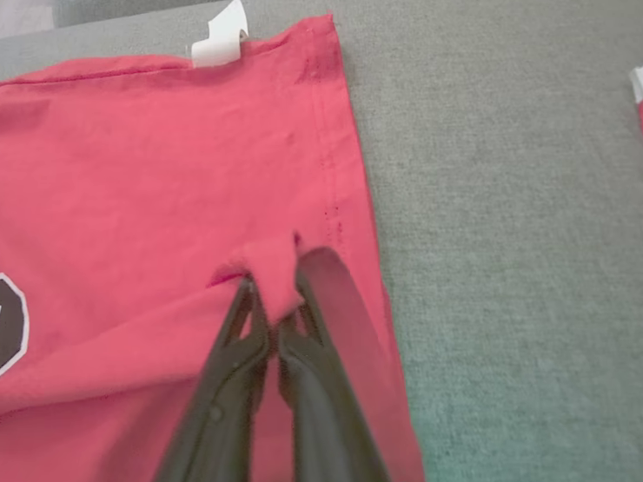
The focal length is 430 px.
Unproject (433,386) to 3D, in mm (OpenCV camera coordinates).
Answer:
(36, 47, 144)

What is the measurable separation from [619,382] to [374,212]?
9.8 cm

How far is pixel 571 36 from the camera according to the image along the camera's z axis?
234mm

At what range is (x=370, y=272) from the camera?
0.15 m

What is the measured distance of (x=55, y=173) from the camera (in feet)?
0.62

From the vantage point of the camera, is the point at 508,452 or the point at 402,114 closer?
the point at 508,452

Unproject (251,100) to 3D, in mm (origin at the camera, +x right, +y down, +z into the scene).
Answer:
(-34, -69, 206)

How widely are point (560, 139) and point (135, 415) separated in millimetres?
200

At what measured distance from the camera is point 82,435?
0.430 feet

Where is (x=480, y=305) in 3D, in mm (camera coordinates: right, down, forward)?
(55, 23, 157)

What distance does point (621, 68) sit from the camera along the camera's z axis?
0.717 feet

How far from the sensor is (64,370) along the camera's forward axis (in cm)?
12.7

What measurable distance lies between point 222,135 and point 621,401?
17.8 cm

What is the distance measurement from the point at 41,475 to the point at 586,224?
213 mm

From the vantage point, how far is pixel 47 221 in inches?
6.85

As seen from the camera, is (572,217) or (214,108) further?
(214,108)

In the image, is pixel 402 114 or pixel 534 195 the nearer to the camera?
pixel 534 195

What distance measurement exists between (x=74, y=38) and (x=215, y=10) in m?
0.10

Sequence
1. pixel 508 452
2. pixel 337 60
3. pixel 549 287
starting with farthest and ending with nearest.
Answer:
pixel 337 60 > pixel 549 287 > pixel 508 452

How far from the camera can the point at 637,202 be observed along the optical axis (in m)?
0.18

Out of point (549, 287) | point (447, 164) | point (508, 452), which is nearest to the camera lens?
point (508, 452)

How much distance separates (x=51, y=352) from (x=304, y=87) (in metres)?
0.16

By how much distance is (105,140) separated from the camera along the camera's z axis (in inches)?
7.67
